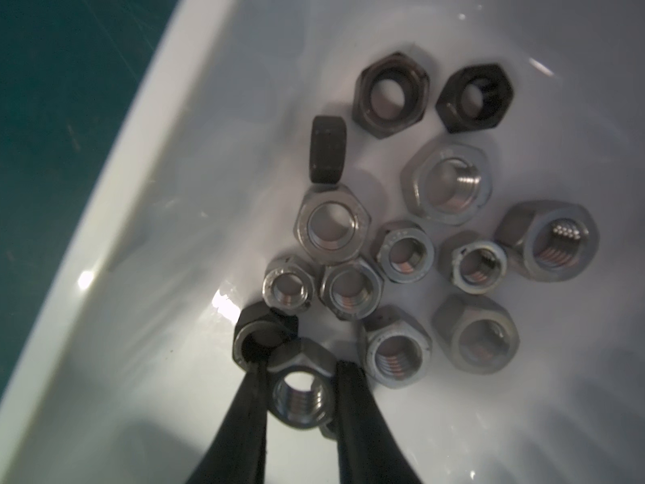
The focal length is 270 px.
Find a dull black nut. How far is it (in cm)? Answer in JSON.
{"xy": [329, 130], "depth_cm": 8.2}
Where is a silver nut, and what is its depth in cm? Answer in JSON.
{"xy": [547, 234], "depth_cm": 9.7}
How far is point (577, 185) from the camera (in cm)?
9.6
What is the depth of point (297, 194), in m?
0.100
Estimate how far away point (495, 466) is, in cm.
11.1
